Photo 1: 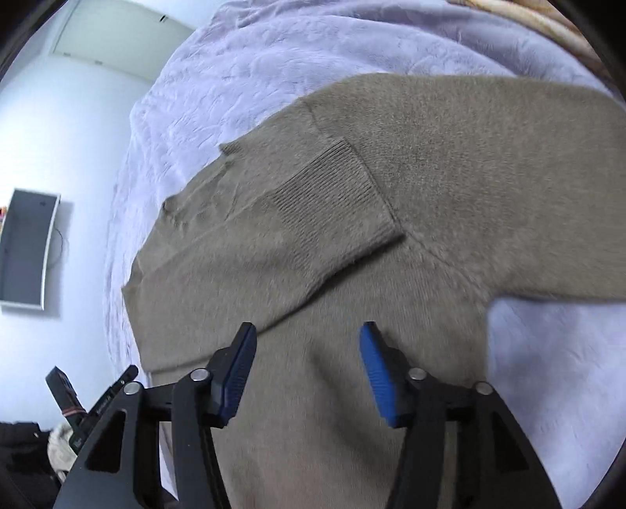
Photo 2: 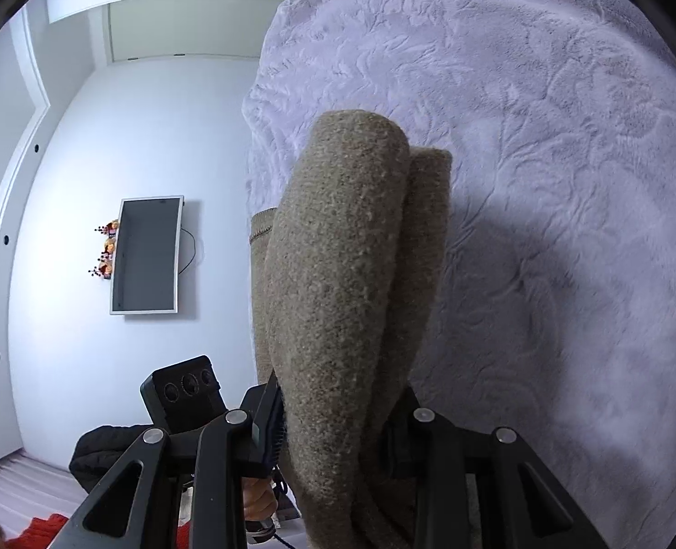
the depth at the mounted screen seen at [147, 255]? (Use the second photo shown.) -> 133.2 centimetres
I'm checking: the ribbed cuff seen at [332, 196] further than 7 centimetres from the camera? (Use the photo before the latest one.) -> yes
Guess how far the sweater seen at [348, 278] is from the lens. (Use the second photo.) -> 7.0 centimetres
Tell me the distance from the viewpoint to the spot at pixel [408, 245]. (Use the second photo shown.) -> 7.9 centimetres
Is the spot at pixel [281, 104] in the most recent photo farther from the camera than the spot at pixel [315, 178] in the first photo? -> yes
